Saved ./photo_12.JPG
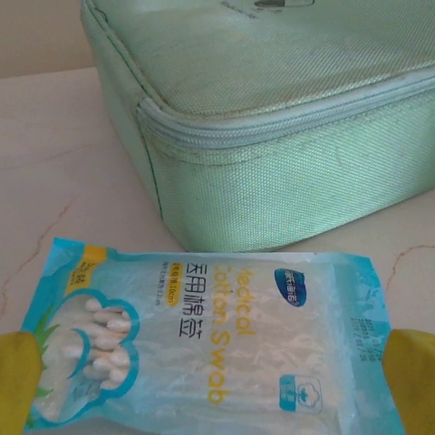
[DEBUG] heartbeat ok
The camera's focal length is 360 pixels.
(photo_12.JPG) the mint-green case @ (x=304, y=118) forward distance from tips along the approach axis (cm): 8.0
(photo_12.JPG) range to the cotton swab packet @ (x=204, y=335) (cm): 15.8
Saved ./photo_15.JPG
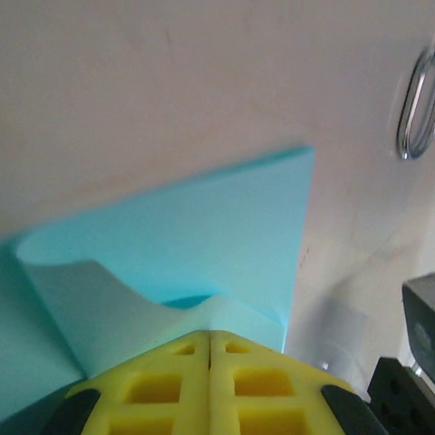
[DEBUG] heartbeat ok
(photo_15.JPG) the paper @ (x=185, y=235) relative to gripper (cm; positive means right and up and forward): -0.6, +3.5, -0.2
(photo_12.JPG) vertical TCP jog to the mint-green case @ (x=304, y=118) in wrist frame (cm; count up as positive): +4.5
